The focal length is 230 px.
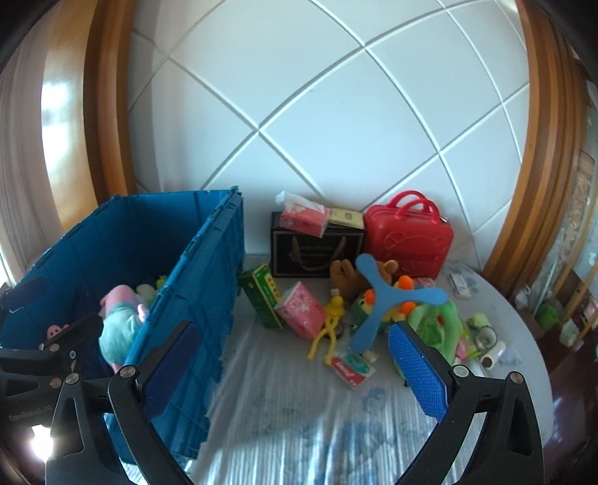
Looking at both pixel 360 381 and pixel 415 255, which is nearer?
pixel 360 381

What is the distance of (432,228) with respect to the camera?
23.44 inches

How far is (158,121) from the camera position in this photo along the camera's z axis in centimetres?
57.8

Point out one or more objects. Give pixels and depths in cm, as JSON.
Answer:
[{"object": "green plush", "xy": [437, 328], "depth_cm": 46.1}, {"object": "black gift box", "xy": [314, 246], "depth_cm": 67.4}, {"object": "bin", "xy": [194, 269], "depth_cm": 31.0}, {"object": "blue boomerang", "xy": [388, 302], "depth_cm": 49.2}, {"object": "pink tissue pack", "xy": [299, 313], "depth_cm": 51.4}, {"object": "red toy suitcase", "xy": [407, 238], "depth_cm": 61.5}]

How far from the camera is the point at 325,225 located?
62.6 cm

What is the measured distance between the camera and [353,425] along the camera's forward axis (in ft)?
1.181

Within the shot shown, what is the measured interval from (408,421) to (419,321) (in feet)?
0.782

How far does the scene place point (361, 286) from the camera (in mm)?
607

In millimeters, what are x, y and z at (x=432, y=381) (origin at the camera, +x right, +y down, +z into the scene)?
(53, 50, 68)

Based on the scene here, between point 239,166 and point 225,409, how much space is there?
671 mm

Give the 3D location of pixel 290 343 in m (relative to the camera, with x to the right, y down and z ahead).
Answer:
(-0.012, 0.217, 0.536)

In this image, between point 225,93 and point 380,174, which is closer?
point 225,93

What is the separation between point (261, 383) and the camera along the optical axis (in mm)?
442

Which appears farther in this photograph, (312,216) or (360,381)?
(312,216)

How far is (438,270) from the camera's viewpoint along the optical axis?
0.666 metres

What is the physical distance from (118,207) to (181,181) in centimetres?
25.6

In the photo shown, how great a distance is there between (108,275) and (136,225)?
18.9cm

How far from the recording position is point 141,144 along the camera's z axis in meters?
0.616
